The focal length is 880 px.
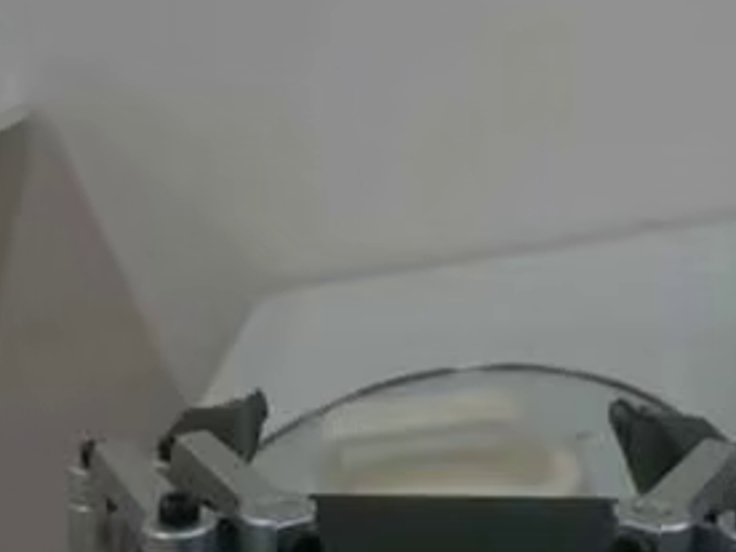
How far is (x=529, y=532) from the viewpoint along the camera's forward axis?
160 millimetres

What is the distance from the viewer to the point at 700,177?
68.7cm

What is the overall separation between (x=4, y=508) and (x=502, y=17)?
732 mm

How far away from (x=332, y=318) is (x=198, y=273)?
16.9cm

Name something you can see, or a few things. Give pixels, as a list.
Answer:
- glass lid (420, 438)

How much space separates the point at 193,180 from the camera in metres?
0.77

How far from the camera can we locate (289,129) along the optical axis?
73.5 cm

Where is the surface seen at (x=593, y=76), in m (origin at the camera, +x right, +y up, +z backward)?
(0.177, 0.157, -0.669)

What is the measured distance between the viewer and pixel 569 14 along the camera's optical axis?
65.3cm

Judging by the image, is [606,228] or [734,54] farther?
[606,228]

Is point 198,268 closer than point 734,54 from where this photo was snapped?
No

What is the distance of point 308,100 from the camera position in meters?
0.72

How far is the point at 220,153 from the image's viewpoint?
2.481 feet

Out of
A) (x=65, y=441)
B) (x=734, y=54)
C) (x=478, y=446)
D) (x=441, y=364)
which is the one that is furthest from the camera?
(x=65, y=441)

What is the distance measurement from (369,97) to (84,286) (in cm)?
33.4

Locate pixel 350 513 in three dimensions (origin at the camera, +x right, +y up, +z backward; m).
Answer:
(-0.003, -0.044, -0.169)

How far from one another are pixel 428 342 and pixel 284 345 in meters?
0.12

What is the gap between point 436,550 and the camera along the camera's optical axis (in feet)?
0.51
